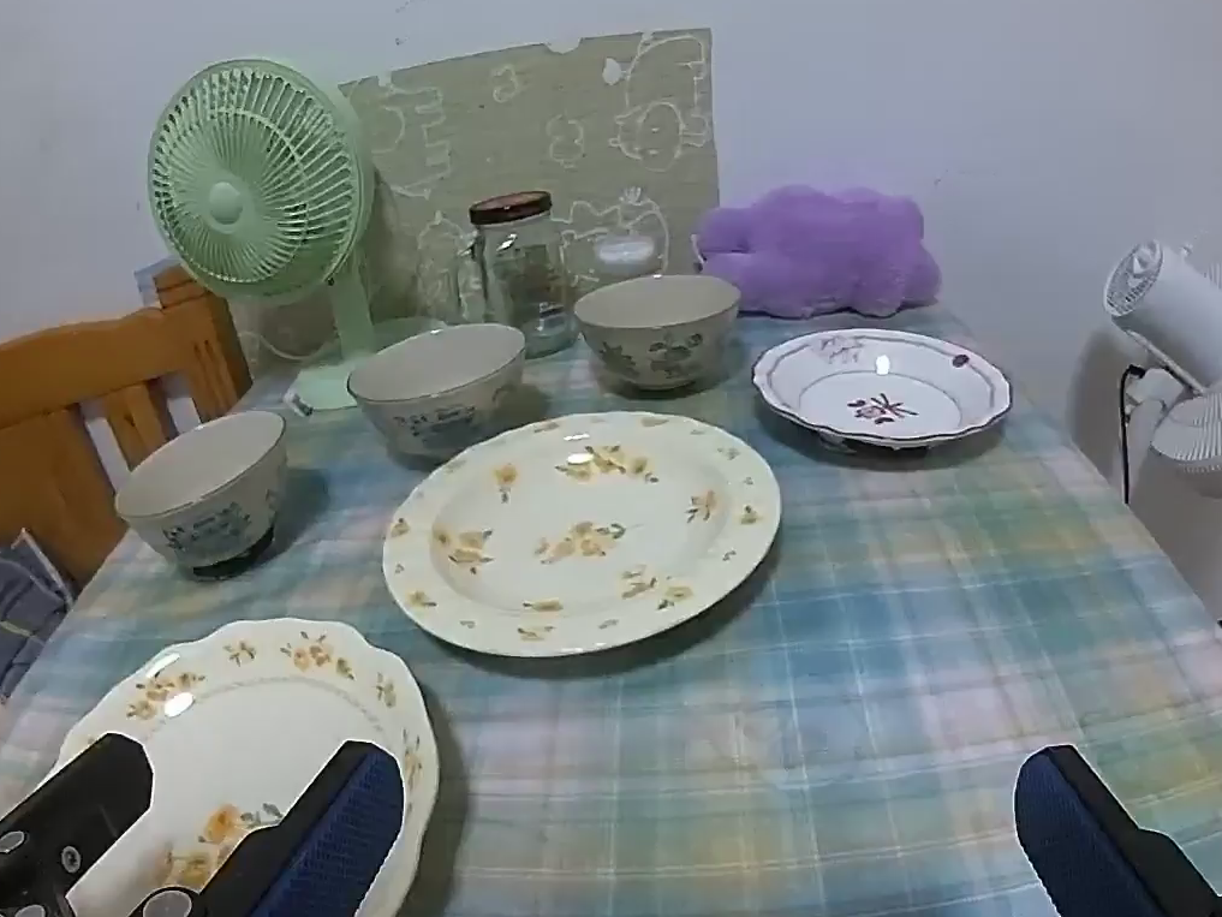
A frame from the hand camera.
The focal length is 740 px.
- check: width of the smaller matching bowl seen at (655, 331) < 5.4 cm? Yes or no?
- no
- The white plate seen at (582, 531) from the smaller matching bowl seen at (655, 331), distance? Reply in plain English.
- A straight line from the white plate seen at (582, 531) to the smaller matching bowl seen at (655, 331) would be 15.6 cm long.
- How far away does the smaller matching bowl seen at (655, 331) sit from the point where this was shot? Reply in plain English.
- From the viewpoint of this photo, the smaller matching bowl seen at (655, 331) is 47.4 cm away.
